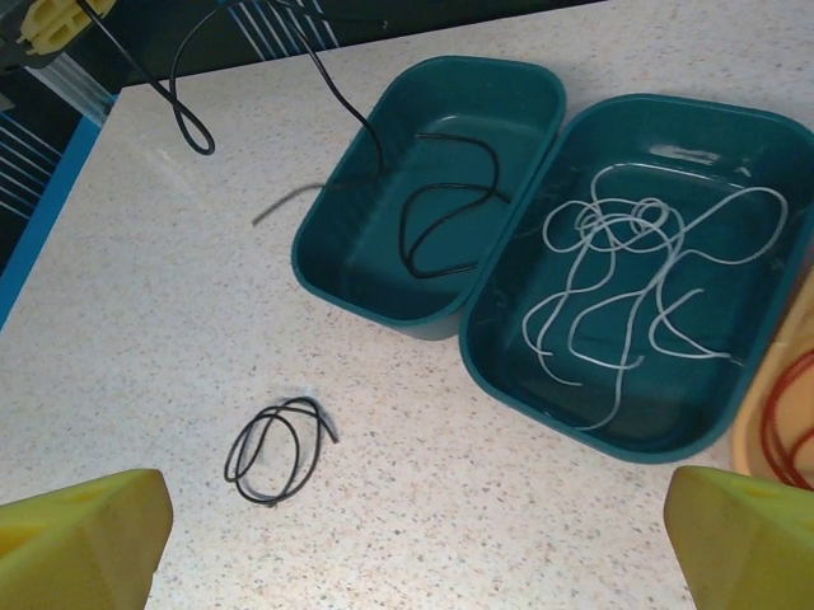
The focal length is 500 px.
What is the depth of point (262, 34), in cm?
60.8
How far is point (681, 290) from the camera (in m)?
0.351
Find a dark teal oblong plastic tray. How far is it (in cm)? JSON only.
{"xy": [682, 151], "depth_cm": 36.8}
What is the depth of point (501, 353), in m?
0.372
